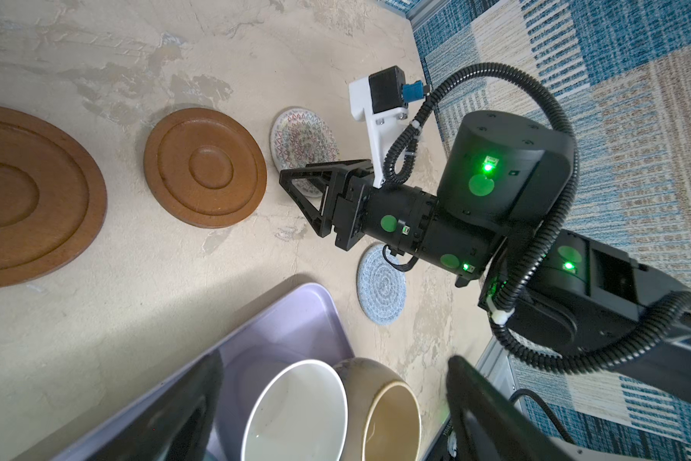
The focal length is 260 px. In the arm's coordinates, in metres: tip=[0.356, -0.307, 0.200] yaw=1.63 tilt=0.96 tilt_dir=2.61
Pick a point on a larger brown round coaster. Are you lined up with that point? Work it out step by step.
Larger brown round coaster: pixel (42, 184)
Going straight down, the gripper lands at: (204, 331)
Error right in the picture ~ -0.119 m
Error up in the picture ~ 0.095 m
Picture right, in the arm's axes = (cos(yaw), sin(yaw)) = (cos(1.63), sin(1.63)) = (-0.059, 0.998)
Picture up, in the arm's axes = (-sin(yaw), cos(yaw)) = (-0.998, -0.059)
Move = error right * picture right + error up * picture up = -0.119 * (-0.059, 0.998) + 0.095 * (-0.998, -0.059) = (-0.088, -0.124) m
Target = tip + move = (0.356, -0.307) + (-0.088, -0.124) = (0.268, -0.431) m
Distance to move = sqrt((-0.088)**2 + (-0.124)**2) = 0.152 m
Lined up (within 0.02 m)? 0.152 >= 0.02, so no
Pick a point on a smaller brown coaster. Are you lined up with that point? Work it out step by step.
Smaller brown coaster: pixel (203, 159)
Going straight down, the gripper lands at: (204, 331)
Error right in the picture ~ -0.022 m
Error up in the picture ~ 0.147 m
Picture right, in the arm's axes = (cos(yaw), sin(yaw)) = (cos(1.63), sin(1.63)) = (-0.059, 0.998)
Picture up, in the arm's axes = (-sin(yaw), cos(yaw)) = (-0.998, -0.059)
Move = error right * picture right + error up * picture up = -0.022 * (-0.059, 0.998) + 0.147 * (-0.998, -0.059) = (-0.145, -0.031) m
Target = tip + move = (0.356, -0.307) + (-0.145, -0.031) = (0.211, -0.338) m
Distance to move = sqrt((-0.145)**2 + (-0.031)**2) = 0.148 m
Lined up (within 0.02 m)? 0.148 >= 0.02, so no
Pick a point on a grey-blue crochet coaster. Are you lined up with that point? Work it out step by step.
Grey-blue crochet coaster: pixel (380, 281)
Going straight down, the gripper lands at: (204, 331)
Error right in the picture ~ 0.230 m
Error up in the picture ~ 0.050 m
Picture right, in the arm's axes = (cos(yaw), sin(yaw)) = (cos(1.63), sin(1.63)) = (-0.059, 0.998)
Picture up, in the arm's axes = (-sin(yaw), cos(yaw)) = (-0.998, -0.059)
Move = error right * picture right + error up * picture up = 0.230 * (-0.059, 0.998) + 0.050 * (-0.998, -0.059) = (-0.063, 0.227) m
Target = tip + move = (0.356, -0.307) + (-0.063, 0.227) = (0.293, -0.080) m
Distance to move = sqrt((-0.063)**2 + 0.227**2) = 0.236 m
Lined up (within 0.02 m)? 0.236 >= 0.02, so no
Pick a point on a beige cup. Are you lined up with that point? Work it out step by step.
Beige cup: pixel (382, 436)
Going straight down, the gripper lands at: (204, 331)
Error right in the picture ~ 0.171 m
Error up in the picture ~ -0.102 m
Picture right, in the arm's axes = (cos(yaw), sin(yaw)) = (cos(1.63), sin(1.63)) = (-0.059, 0.998)
Picture up, in the arm's axes = (-sin(yaw), cos(yaw)) = (-0.998, -0.059)
Move = error right * picture right + error up * picture up = 0.171 * (-0.059, 0.998) + (-0.102) * (-0.998, -0.059) = (0.092, 0.177) m
Target = tip + move = (0.356, -0.307) + (0.092, 0.177) = (0.448, -0.130) m
Distance to move = sqrt(0.092**2 + 0.177**2) = 0.199 m
Lined up (within 0.02 m)? 0.199 >= 0.02, so no
